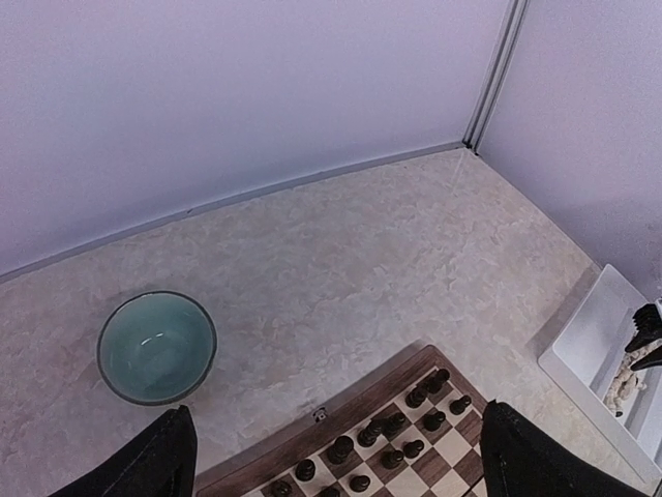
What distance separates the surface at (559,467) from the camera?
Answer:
5.5 centimeters.
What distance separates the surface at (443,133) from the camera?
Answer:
75.6 centimeters.
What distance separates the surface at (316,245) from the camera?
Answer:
50.0 centimeters.
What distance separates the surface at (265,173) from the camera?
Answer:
58.4 centimeters.
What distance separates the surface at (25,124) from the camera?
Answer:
31.1 centimeters.
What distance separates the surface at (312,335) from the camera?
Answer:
40.4 centimeters.
